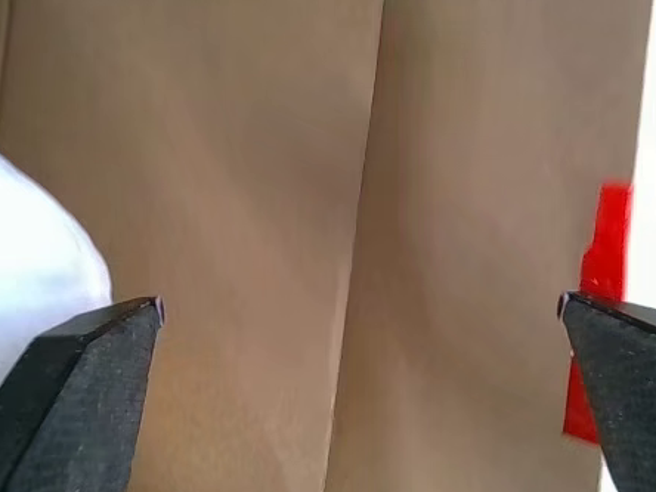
Q: Give me the depth of the box @ (229, 206).
[A] 6.5 inches
[B] 3.7 inches
A: A
Q: Give me the range from the camera to the spot at pixel (39, 244).
[A] 6.2 inches
[B] 3.9 inches
A: B
Q: which of the red tape @ (605, 257) and the spot at pixel (33, 312) does the camera see from farther away
[A] the spot at pixel (33, 312)
[B] the red tape @ (605, 257)
A: B
Q: Give the 3D distance separating the spot at pixel (500, 155) and the box @ (229, 206).
[A] 1.4 inches
[B] 0.3 inches
[C] 0.6 inches
[D] 2.9 inches
A: D
Q: In three-dimensional space, how far apart are the red tape @ (605, 257) and the spot at pixel (517, 22)?
[A] 2.6 inches
[B] 1.3 inches
[C] 5.3 inches
A: A
Q: Looking at this photo, is the spot at pixel (111, 343) or the spot at pixel (500, 155) farther from where the picture was taken?
[A] the spot at pixel (500, 155)
[B] the spot at pixel (111, 343)
A: A
